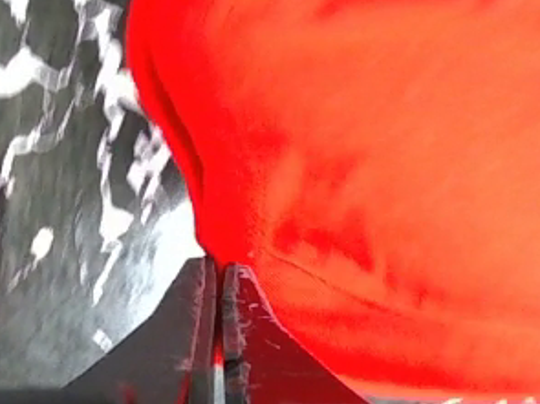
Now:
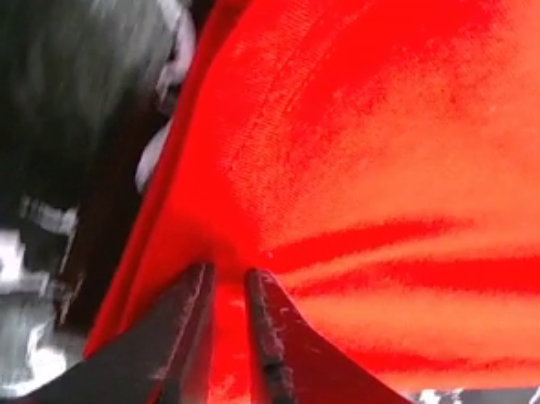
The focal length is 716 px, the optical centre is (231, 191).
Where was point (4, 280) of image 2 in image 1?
out of view
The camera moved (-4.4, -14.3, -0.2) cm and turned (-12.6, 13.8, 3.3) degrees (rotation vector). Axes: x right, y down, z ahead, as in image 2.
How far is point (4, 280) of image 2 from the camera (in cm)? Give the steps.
Match in image 1: out of view, so can't triangulate
Depth: about 13.3 cm
